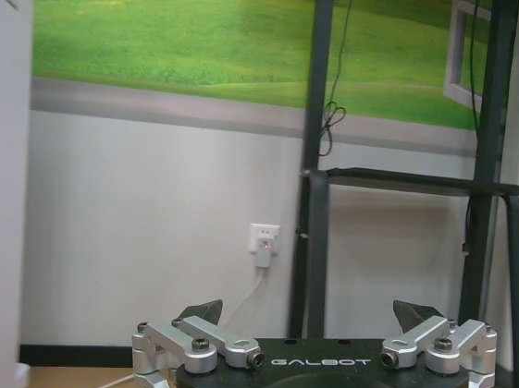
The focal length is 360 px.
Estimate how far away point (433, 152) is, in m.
1.103
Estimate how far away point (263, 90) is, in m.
1.008
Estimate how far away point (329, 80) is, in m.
1.036
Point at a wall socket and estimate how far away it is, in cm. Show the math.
Position in the image: (259, 230)
Endpoints: (249, 238), (278, 239)
Span in the image = √((278 - 249)² + (239 - 238)²) = 29 px
Physical span ≈ 8.1 cm
Depth = focal length · physical span / span in the image = 360 · 8.1 / 29 = 100.6 cm
